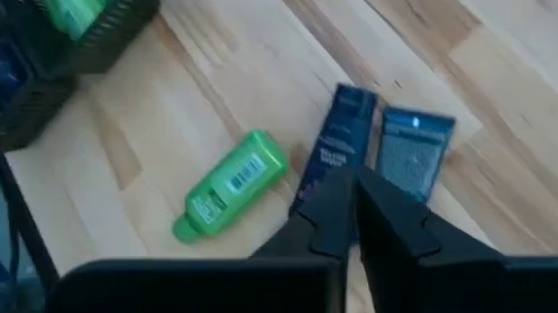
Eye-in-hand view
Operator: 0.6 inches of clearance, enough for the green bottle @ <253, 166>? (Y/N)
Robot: N
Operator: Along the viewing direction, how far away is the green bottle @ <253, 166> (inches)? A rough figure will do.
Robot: ~10 inches
